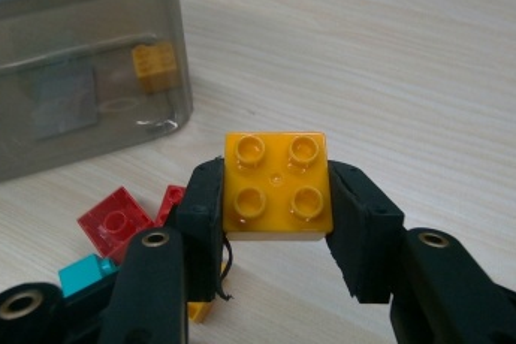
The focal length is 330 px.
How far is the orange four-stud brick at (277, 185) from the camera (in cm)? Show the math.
True size ≈ 3.2 cm
Endpoints: (276, 132), (278, 236)
Apparent size = √((278 - 276)² + (236 - 132)²) = 104 px
Depth = focal length × true size / apparent size = 330 × 3.2 / 104 = 10.2 cm
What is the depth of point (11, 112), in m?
0.257
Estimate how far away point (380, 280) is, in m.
0.074
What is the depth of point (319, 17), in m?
0.311
